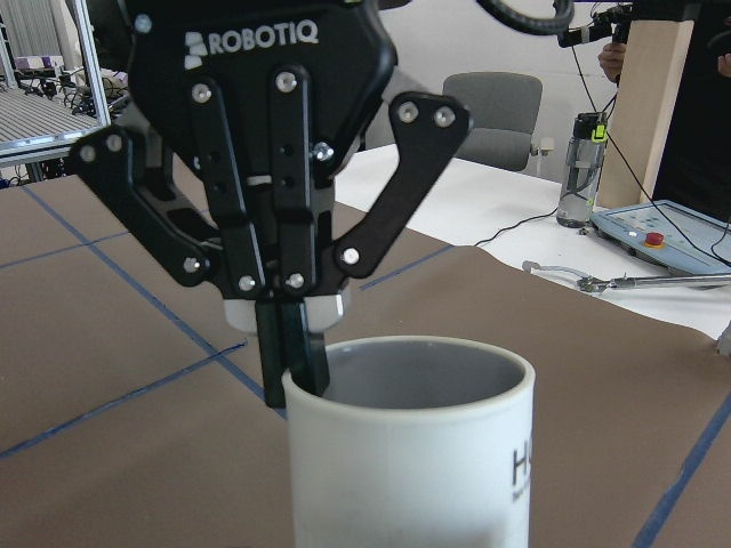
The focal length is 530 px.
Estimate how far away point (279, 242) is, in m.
0.172
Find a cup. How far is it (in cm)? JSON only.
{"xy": [409, 456], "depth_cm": 14.9}
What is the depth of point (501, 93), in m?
2.334
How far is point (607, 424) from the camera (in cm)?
46.8
